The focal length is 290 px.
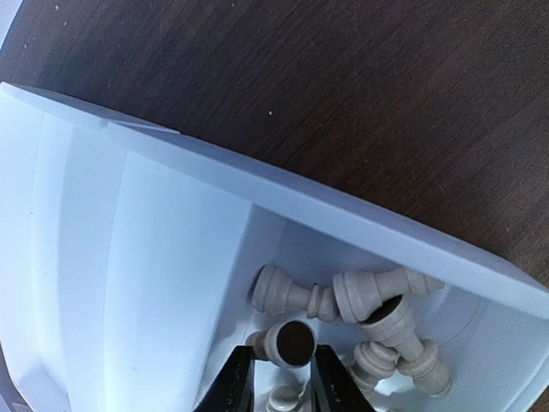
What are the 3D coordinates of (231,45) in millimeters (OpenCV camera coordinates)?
(-19, -62, 101)

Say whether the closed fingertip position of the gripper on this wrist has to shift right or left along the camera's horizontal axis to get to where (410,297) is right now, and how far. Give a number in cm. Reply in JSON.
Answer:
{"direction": "right", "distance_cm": 4.2}

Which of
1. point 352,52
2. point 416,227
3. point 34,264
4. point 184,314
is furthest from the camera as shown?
point 34,264

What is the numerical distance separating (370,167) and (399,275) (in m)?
0.035

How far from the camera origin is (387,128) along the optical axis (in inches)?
3.39

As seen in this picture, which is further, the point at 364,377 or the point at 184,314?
the point at 184,314

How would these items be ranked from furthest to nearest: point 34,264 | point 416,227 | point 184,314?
point 34,264 → point 184,314 → point 416,227

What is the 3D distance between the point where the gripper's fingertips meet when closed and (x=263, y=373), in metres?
0.014

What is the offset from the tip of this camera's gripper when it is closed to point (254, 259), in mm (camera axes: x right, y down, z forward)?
(-10, -35, 8)

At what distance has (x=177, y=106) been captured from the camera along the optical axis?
0.111 m

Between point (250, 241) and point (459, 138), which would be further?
point (250, 241)

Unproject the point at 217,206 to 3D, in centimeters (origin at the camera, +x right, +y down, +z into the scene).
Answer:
(-2.2, 0.1, 10.4)

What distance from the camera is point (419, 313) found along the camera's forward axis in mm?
86

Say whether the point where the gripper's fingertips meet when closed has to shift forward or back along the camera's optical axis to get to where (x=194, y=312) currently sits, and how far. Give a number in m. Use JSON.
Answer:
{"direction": "forward", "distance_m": 0.021}

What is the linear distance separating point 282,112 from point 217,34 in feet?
0.150

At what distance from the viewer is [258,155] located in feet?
0.332

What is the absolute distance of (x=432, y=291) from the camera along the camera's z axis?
0.082 m

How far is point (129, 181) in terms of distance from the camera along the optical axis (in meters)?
0.119

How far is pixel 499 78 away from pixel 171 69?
5.04 inches

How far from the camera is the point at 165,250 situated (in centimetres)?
11.5

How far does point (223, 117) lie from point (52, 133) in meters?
0.126

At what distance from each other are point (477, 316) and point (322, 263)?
0.192ft

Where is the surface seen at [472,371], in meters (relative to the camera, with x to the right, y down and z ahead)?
(0.070, 0.061, 0.077)

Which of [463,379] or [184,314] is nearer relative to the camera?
[463,379]

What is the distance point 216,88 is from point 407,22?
2.94 inches

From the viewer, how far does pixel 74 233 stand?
0.139 metres

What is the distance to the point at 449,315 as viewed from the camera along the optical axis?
82 mm
